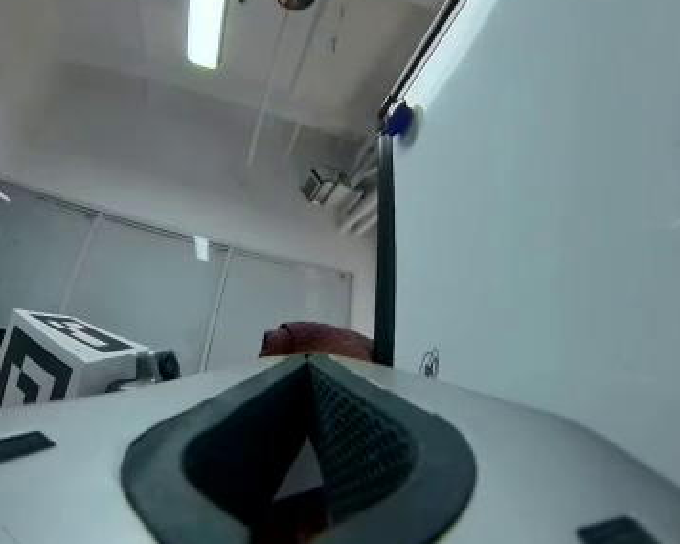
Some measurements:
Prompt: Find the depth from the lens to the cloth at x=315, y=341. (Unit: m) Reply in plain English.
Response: Maybe 0.16 meters.

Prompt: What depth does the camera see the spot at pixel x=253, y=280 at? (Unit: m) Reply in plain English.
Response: Depth: 2.47 meters.

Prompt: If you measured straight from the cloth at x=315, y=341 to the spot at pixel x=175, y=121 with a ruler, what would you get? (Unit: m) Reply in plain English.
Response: Approximately 3.23 meters.

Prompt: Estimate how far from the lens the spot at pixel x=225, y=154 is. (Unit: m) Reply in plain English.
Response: About 2.59 meters.

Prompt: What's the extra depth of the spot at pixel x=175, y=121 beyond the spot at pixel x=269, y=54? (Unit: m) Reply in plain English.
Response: Something like 0.45 meters.

